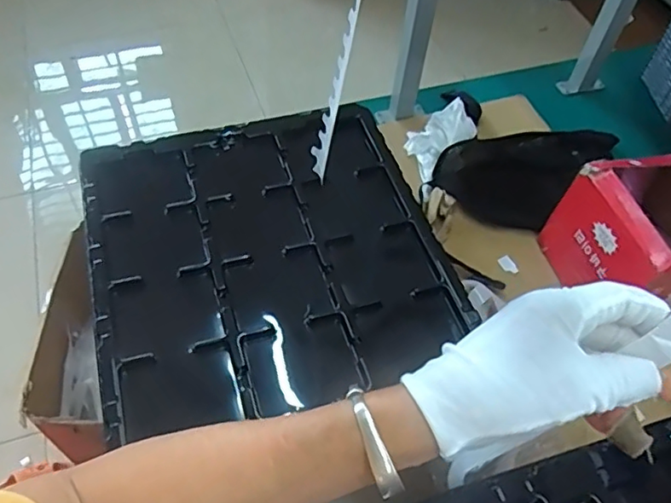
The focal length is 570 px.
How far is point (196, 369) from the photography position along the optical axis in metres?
0.488

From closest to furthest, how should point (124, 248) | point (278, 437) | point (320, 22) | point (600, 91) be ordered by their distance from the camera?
point (278, 437) → point (124, 248) → point (600, 91) → point (320, 22)

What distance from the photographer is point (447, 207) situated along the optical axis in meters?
0.756

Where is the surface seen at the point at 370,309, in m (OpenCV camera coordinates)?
(0.032, 0.054, 0.530)

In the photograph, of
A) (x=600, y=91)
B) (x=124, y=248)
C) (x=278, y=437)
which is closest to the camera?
(x=278, y=437)

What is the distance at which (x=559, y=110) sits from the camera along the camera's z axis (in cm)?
91.0

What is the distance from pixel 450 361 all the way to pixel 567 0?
2157 millimetres

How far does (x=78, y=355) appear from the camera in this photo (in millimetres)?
1211

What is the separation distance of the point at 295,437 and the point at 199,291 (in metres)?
0.263

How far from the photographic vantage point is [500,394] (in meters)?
0.268

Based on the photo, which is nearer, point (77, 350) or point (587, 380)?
point (587, 380)

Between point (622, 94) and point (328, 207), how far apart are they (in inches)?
23.62

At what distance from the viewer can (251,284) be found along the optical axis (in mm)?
534

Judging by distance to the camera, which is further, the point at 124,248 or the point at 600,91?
the point at 600,91

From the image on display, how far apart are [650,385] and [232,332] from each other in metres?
0.325

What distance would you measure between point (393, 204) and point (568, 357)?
13.25 inches

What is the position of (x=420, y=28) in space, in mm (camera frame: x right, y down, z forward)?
(110, -289, 747)

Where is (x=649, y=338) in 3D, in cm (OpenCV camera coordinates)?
(16.0, 4.4, 30.1)

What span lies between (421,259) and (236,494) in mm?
313

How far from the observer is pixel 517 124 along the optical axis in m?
0.880

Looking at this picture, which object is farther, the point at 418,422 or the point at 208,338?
the point at 208,338

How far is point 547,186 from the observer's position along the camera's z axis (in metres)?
0.814

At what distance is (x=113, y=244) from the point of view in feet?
1.803
